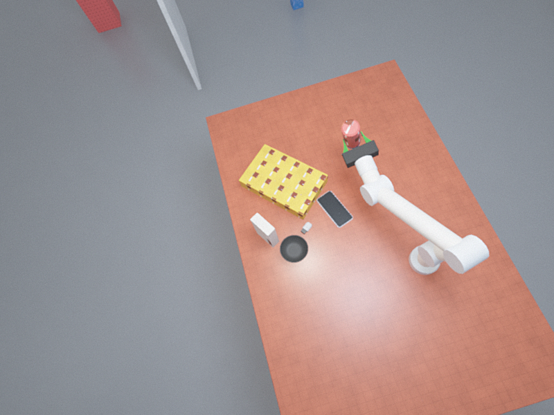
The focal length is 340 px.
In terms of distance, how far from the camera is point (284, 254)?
134.3cm

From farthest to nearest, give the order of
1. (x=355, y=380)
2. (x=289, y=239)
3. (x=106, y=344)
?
(x=106, y=344) > (x=289, y=239) > (x=355, y=380)

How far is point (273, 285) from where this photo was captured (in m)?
1.318

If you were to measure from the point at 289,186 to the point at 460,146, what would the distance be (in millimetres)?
1551

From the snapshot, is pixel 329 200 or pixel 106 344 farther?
pixel 106 344

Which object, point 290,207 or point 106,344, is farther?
point 106,344

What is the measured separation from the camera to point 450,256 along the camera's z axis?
3.247 ft

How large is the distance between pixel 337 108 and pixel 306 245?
689 millimetres

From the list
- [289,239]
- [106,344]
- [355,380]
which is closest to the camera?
[355,380]

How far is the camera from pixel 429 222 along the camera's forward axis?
1.059m

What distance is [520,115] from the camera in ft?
7.775

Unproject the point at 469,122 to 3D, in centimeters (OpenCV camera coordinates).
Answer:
(135.2, -60.0, 239.2)

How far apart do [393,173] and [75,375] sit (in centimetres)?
212.5

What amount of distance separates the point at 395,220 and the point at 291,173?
1.518 feet

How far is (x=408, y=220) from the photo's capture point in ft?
3.621

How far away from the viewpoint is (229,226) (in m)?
2.287

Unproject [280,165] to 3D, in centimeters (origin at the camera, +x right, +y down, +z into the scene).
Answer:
(1.6, -17.8, 144.6)

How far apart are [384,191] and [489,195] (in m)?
1.397

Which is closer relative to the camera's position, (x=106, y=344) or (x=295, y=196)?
(x=295, y=196)

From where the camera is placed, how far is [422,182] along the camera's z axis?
4.632ft

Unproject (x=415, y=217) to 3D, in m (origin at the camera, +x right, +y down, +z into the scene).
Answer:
(0.442, 0.032, 1.087)

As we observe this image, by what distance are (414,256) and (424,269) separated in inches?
2.23

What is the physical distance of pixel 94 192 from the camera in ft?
8.209
